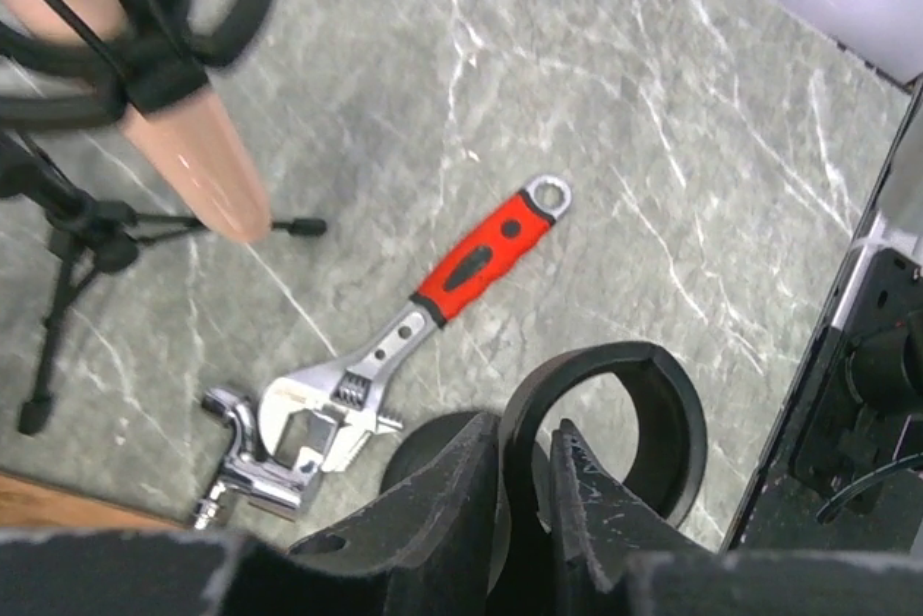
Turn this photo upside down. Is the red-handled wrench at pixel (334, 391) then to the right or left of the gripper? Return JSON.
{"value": "right"}

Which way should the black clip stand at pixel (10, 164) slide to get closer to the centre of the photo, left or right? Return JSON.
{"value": "right"}

